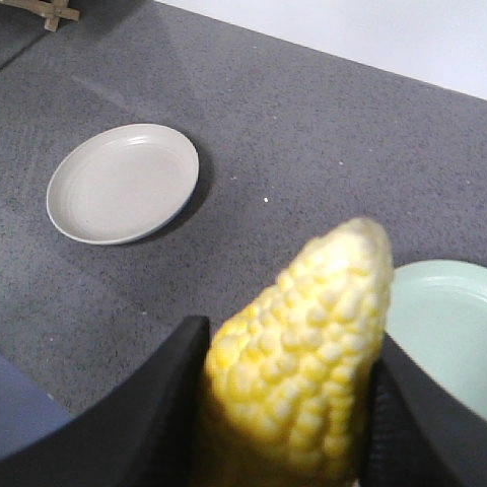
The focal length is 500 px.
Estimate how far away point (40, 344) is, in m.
0.550
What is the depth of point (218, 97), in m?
0.742
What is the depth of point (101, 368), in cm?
52.0
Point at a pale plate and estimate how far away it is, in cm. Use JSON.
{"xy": [122, 185], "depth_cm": 66.2}
